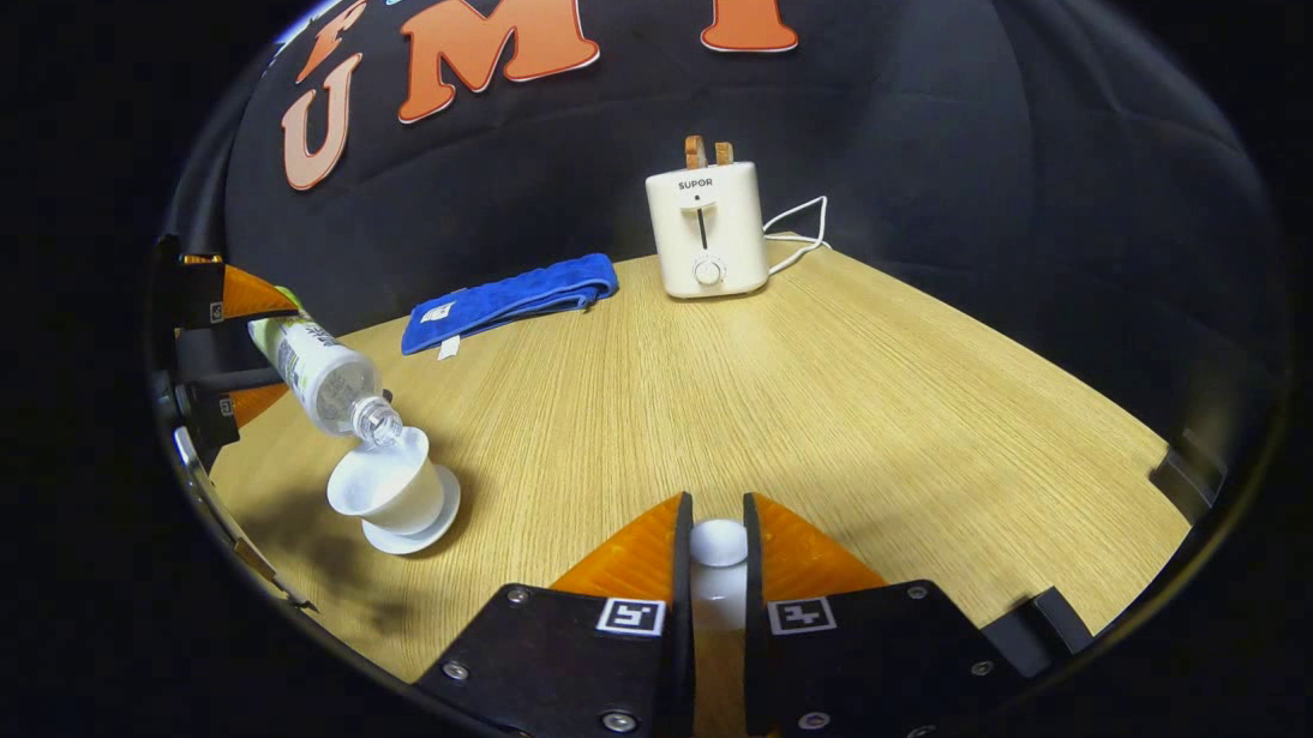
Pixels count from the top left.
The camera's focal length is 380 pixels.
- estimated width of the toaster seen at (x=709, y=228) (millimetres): 125
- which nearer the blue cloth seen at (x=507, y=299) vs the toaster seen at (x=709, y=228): toaster
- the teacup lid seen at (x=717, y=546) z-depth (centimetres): 11
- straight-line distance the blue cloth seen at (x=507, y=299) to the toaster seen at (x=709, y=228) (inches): 12
